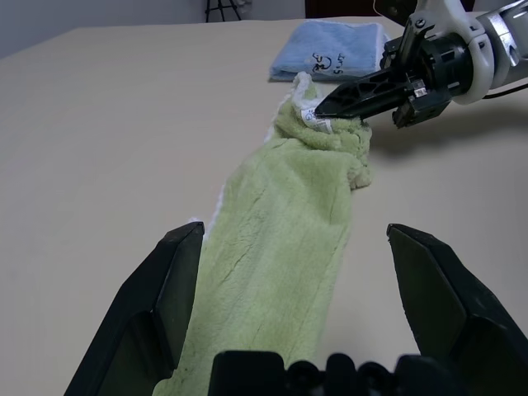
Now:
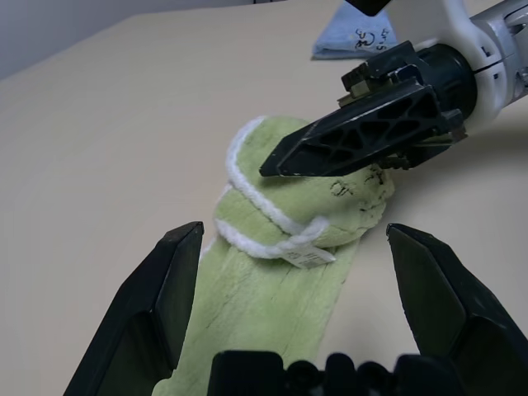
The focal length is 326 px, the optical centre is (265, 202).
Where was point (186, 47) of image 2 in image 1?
[140, 66]
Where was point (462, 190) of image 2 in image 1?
[423, 215]
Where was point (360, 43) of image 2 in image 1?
[317, 66]
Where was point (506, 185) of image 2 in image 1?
[463, 208]
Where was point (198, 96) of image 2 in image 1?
[153, 118]
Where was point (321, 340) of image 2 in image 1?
hidden
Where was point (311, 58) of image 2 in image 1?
[268, 80]
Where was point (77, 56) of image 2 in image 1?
[19, 73]
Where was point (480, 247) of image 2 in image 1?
hidden
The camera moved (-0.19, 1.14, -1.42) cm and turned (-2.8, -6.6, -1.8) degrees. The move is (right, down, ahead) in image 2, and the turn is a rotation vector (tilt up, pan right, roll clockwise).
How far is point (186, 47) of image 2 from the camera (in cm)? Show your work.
Same point in image 1: (140, 66)
Lens distortion: small
With the camera's turn undone = (140, 66) rotated by (2.8, 6.6, 1.8) degrees = (184, 49)
Parallax in x = 184 - 186 = -2 px, too small to triangulate
Depth ~ 69.2 cm
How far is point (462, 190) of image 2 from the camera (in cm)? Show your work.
Same point in image 1: (423, 215)
Lens distortion: small
With the camera's turn undone = (423, 215) rotated by (2.8, 6.6, 1.8) degrees = (472, 205)
Parallax in y = 205 - 190 = 15 px
Pixels from centre = 205 - 202 = 3 px
Depth = (focal length * move down - pixels from centre * move ahead) / parallax = (326 * 1.14 - 3 * (-1.42)) / 15 = (371.64 - (-4.26)) / 15 = 375.9 / 15 = 25.1 cm
